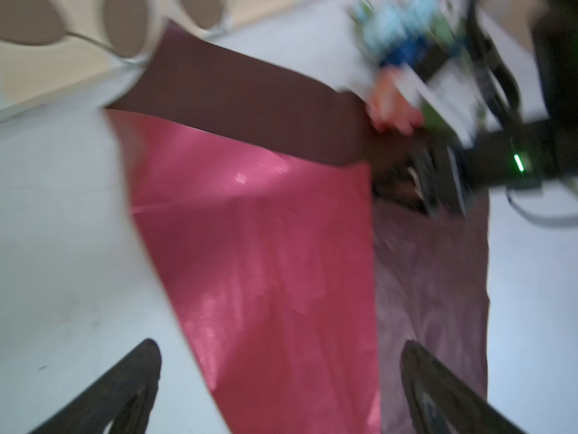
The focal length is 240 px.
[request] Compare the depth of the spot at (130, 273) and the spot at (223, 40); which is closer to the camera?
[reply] The spot at (130, 273) is the nearer one.
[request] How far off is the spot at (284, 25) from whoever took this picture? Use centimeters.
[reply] 40.1 centimeters from the camera.
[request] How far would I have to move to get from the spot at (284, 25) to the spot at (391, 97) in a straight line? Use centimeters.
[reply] Approximately 21.6 centimeters.
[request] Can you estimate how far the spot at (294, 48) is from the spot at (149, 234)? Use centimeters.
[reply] Roughly 34.1 centimeters in a straight line.
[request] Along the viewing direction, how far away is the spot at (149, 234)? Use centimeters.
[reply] Close to 27.2 centimeters.
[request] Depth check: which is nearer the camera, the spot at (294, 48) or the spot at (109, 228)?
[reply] The spot at (109, 228), it seems.
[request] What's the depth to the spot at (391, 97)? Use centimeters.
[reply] About 34.0 centimeters.
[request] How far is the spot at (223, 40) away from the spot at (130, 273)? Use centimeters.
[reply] It's about 34.6 centimeters.
